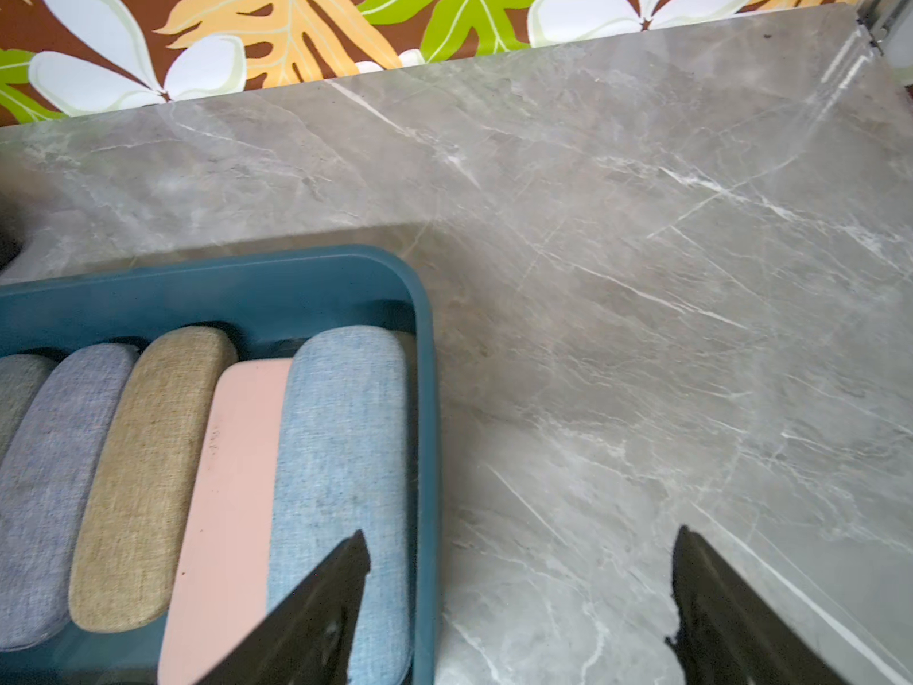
Relative to the gripper's current aim, how far over and up or down is the dark teal storage box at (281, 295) in millimetres? No need to be exact. Just the number. Count right and down as positive.
=> [-147, -2]
How far forward must the end effector still travel before its fingertips draw level with the dark teal storage box in millimetres? No need to be exact. Just the number.
=> 167
